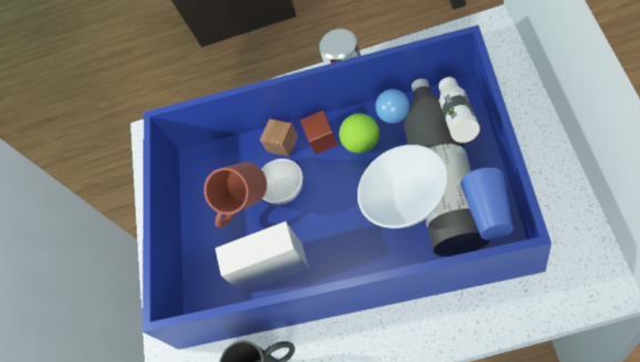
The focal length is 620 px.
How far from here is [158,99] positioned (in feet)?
8.467

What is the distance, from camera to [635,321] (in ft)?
3.151

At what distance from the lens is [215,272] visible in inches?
42.29

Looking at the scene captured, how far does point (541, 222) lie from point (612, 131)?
0.501 ft

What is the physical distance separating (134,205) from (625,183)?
189.4 cm

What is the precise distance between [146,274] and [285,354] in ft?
0.810

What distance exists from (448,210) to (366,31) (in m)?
1.678

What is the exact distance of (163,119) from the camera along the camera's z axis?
112.7 centimetres

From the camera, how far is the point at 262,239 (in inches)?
38.37

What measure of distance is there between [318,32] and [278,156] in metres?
1.493

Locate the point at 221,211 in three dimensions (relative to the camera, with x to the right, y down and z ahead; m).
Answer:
(-0.157, 0.048, 1.000)

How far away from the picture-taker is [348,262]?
1.022 meters

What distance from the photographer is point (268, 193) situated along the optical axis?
1110 millimetres

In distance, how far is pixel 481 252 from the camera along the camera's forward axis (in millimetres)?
854

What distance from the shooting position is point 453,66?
43.30 inches

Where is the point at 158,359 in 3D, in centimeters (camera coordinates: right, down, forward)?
(-26.4, 29.2, 103.1)

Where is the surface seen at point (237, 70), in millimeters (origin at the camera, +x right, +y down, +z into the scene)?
(-332, -445, 2548)
